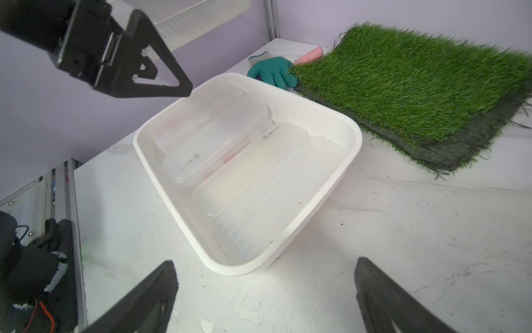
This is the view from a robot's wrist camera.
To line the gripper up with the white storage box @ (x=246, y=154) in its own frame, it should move 3.0 cm left and 4.6 cm down.
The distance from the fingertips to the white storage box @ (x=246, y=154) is 24.2 cm.
